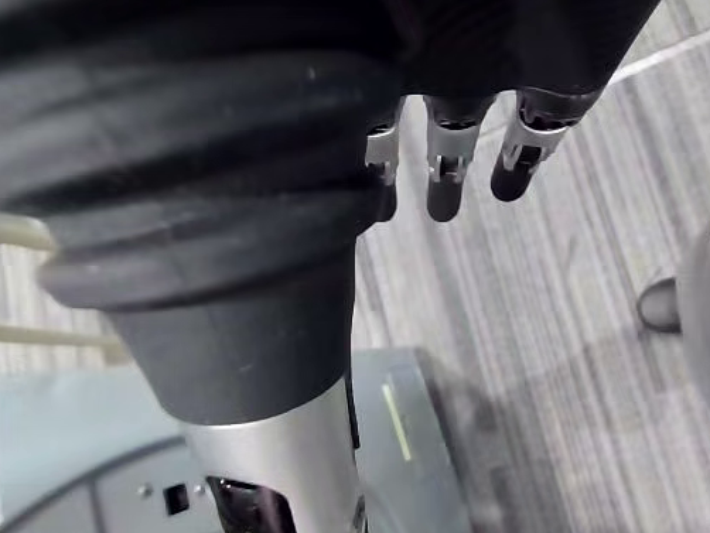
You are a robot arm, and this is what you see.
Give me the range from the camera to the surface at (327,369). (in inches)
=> It's 2.5 inches away.
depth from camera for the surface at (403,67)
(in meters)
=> 0.064 meters or so.
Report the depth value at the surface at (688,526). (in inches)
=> I'd say 17.9 inches.
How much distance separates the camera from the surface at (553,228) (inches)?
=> It's roughly 21.9 inches from the lens.
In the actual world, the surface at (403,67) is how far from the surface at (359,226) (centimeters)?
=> I get 2.4 centimeters.
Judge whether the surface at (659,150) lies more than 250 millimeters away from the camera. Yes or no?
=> yes
